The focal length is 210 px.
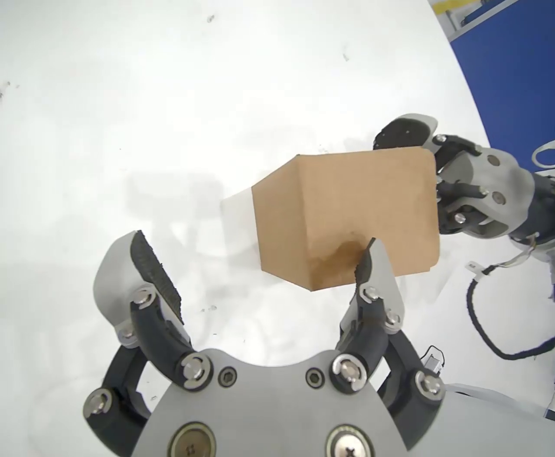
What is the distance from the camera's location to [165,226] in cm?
16.2

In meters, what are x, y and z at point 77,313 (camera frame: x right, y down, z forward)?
(-0.135, 0.055, 0.137)

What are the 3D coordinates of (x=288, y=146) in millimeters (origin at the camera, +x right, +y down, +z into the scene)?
(19, -89, 209)

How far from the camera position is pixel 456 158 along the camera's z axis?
17.2 centimetres

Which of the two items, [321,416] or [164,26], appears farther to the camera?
[164,26]

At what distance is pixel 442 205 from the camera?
0.16 metres

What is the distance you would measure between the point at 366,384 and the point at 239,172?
173 millimetres

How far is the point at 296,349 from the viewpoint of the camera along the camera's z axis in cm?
20.8

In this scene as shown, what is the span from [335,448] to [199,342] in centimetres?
15.2

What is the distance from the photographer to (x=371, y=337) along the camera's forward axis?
2.73 inches

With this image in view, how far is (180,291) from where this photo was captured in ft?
0.55

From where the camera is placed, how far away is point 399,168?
12.8 cm

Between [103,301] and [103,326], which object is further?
[103,326]

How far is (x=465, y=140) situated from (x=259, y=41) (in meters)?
0.21

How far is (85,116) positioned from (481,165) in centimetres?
30.5

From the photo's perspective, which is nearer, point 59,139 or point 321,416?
point 321,416

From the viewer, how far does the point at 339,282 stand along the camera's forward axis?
126 millimetres

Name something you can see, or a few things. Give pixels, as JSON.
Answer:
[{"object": "black cable", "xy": [477, 322]}]
